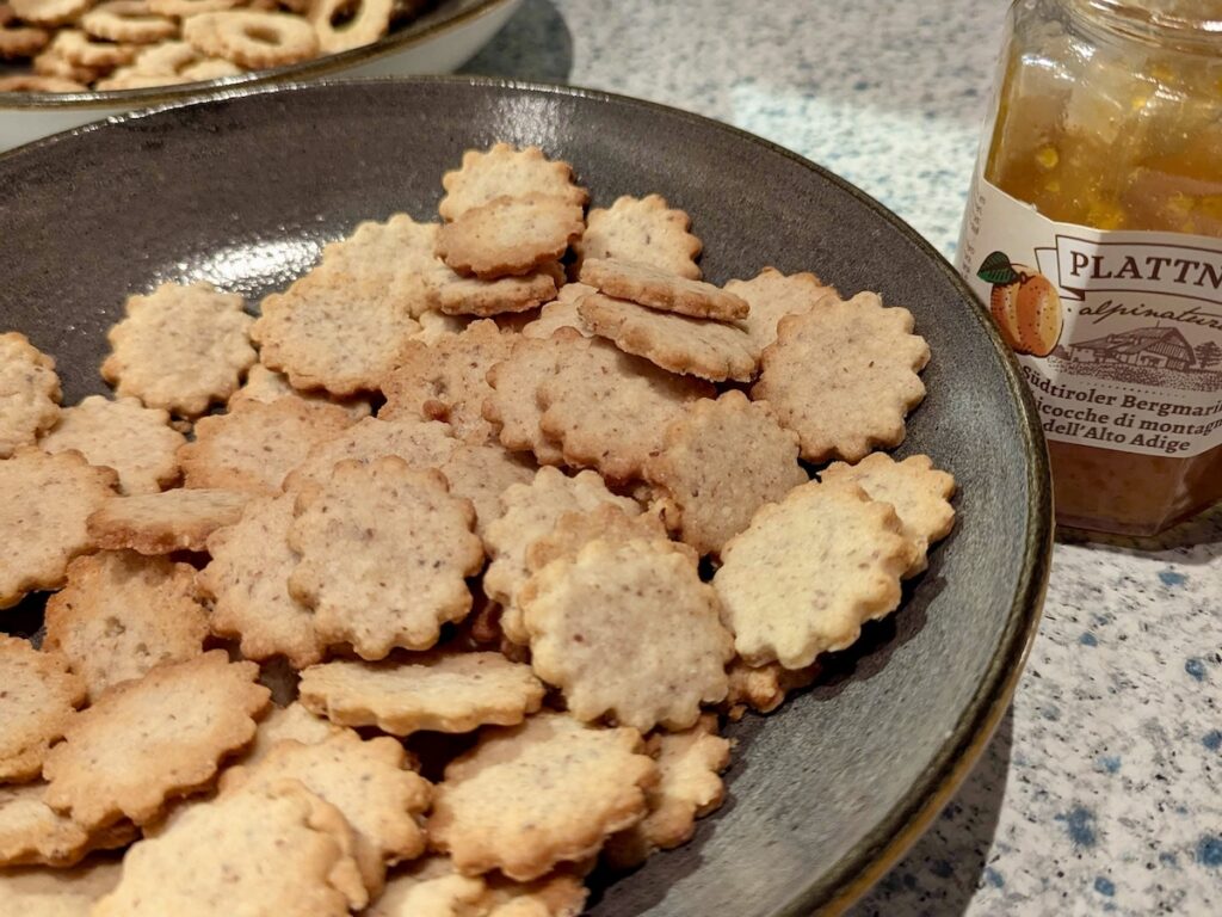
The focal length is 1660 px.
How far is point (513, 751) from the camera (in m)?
0.333
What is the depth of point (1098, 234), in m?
0.360
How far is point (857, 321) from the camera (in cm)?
40.2
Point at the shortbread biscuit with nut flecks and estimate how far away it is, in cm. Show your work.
Pixel: (423, 694)
Edge pixels: (301, 694), (543, 691)
Span in the image = sqrt((543 - 301)^2 + (694 - 691)^2) = 242 px
Physical span: about 4.9 cm
Distance from the camera = focal length * physical span / span in the image = 1660 * 4.9 / 242 = 33.6 cm
